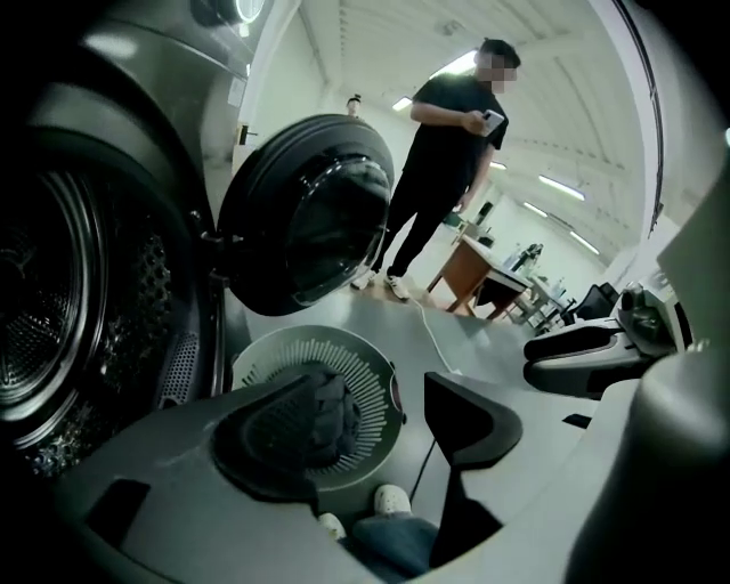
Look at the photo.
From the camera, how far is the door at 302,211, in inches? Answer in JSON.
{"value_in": 9.0}

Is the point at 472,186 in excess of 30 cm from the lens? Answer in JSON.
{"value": true}

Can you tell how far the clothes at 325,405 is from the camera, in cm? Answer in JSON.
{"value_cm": 38.5}

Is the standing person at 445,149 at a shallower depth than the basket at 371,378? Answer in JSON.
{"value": false}

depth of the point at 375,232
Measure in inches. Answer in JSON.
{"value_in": 18.2}

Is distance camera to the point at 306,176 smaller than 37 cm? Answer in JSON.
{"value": true}

